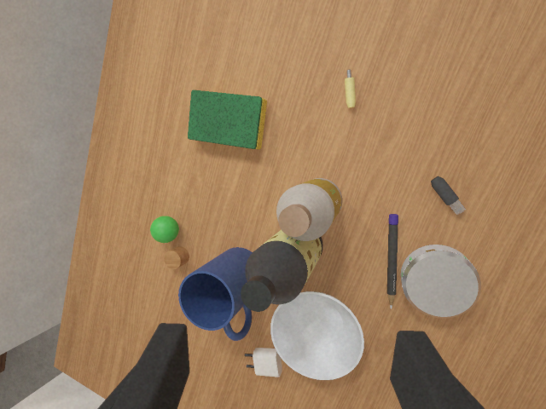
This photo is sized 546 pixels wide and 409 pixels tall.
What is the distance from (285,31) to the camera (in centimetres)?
41.9

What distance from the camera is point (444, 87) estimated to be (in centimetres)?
37.2

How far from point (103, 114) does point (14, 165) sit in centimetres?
18.9

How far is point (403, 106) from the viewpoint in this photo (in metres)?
0.389

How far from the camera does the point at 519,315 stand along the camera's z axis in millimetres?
384

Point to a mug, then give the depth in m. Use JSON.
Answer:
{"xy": [213, 296], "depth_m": 0.466}

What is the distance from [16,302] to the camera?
65.7 centimetres

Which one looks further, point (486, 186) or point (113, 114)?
point (113, 114)

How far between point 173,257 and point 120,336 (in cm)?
22.6

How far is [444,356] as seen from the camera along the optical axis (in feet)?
1.371

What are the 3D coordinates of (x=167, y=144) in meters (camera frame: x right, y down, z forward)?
(-0.165, -0.095, 0.500)

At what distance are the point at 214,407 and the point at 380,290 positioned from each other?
0.361m

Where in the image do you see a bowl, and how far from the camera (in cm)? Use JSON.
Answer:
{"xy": [317, 336], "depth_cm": 46.5}

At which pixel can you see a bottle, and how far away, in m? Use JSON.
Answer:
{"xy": [279, 271], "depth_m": 0.312}

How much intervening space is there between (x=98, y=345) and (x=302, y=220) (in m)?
0.548

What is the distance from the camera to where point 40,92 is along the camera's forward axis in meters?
0.550

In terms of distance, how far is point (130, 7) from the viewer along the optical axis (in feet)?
1.590

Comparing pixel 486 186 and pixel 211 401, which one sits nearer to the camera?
pixel 486 186

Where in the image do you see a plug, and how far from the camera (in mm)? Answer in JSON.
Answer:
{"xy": [447, 194], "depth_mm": 377}

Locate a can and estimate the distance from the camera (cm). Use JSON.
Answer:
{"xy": [440, 281], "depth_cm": 37.3}

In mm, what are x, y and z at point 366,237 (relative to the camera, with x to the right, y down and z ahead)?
(127, 44, 426)

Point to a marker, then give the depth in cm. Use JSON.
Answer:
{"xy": [392, 257], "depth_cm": 40.8}
